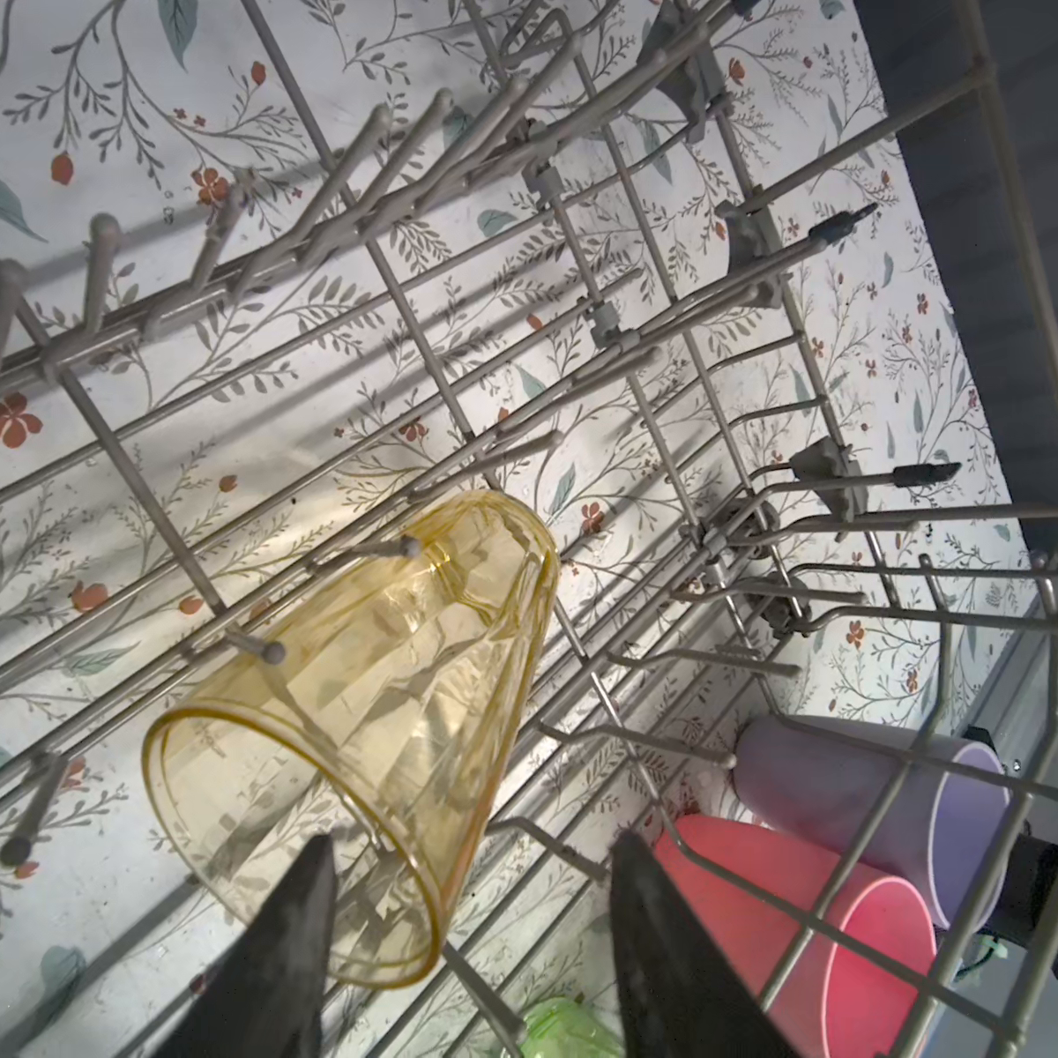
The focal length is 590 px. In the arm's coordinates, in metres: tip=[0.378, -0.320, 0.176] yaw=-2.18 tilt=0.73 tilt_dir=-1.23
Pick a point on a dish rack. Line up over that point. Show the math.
Dish rack: at (691, 600)
Going straight down, the gripper lands at: (289, 708)
Error right in the image ≈ 0.203 m
Error up in the image ≈ 0.037 m
Image right, in the arm's axes = (cos(yaw), sin(yaw)) = (cos(-2.18), sin(-2.18)) = (-0.572, -0.820)
Image up, in the arm's axes = (-sin(yaw), cos(yaw)) = (0.820, -0.572)
Move = error right · image right + error up · image up = 0.203 · (-0.572, -0.820) + 0.037 · (0.820, -0.572) = (-0.086, -0.188) m
Goal = tip + move = (0.378, -0.320) + (-0.086, -0.188) = (0.292, -0.508) m
Distance to move = √((-0.086)² + (-0.188)²) = 0.207 m
Lined up before moving (within 0.02 m)? 0.207 ≥ 0.02, so no
